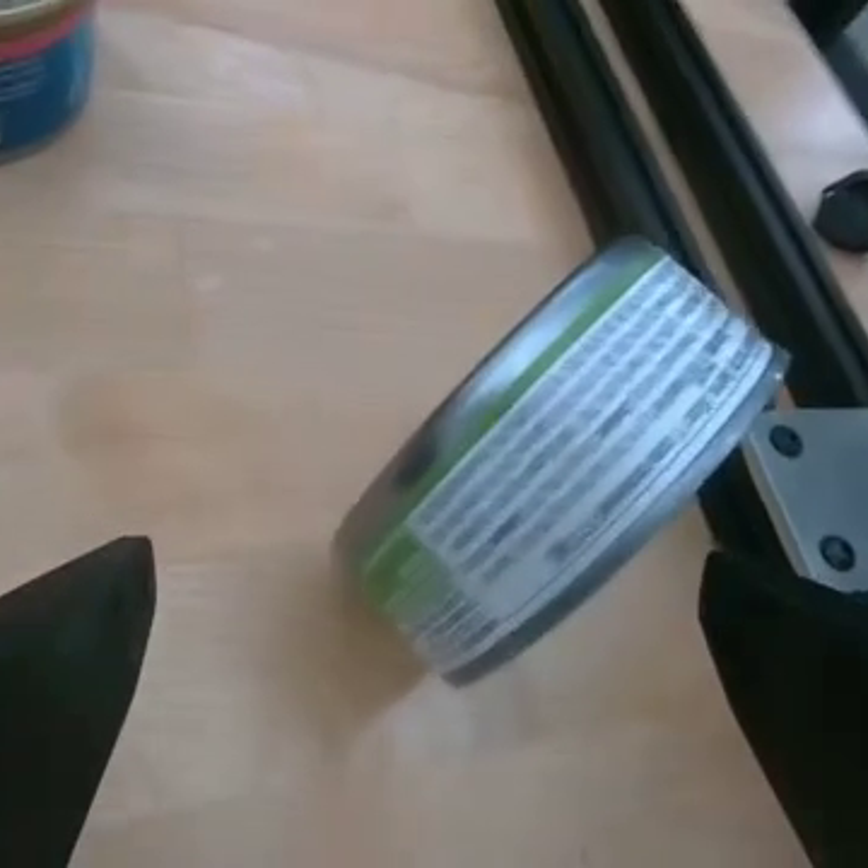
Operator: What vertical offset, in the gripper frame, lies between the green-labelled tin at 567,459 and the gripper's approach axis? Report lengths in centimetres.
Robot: 1.4 cm up
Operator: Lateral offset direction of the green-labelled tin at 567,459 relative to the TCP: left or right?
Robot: right
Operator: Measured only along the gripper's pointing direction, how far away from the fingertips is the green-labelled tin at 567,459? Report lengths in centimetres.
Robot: 0.5 cm
